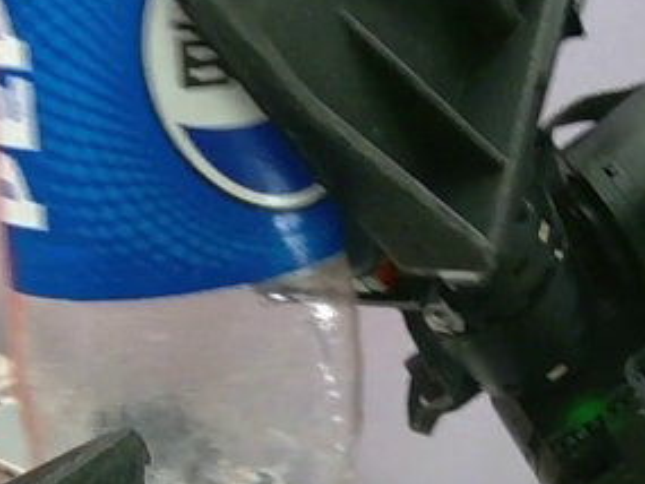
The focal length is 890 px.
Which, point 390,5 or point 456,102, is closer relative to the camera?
point 390,5

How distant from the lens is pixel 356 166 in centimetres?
15.7

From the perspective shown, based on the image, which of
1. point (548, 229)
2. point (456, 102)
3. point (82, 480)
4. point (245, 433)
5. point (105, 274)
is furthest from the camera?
point (548, 229)

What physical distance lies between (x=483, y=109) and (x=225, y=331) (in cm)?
7.5

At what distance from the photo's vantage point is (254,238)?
0.156 m

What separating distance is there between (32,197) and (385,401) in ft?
2.135

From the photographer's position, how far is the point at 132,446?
0.150 m

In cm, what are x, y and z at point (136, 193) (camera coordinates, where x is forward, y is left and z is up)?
(14.6, 2.9, 0.7)

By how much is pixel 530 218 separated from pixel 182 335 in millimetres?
113

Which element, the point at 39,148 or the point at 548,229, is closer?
the point at 39,148

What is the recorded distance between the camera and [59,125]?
5.61 inches

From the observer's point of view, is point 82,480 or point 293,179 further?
point 293,179

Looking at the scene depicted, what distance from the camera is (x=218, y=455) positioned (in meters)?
0.169

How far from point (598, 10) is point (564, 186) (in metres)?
0.402

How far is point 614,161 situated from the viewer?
266 millimetres

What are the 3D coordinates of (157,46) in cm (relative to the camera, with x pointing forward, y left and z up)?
(14.1, 2.4, 2.9)

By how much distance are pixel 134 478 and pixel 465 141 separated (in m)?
0.090

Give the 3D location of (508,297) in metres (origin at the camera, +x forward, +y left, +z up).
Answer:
(0.245, -0.052, -0.015)

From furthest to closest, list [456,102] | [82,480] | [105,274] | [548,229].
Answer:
1. [548,229]
2. [456,102]
3. [105,274]
4. [82,480]

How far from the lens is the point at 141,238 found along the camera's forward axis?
0.148 m

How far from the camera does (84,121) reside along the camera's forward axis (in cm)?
14.2

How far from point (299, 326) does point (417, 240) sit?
1.08 inches

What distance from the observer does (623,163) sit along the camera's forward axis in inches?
10.45
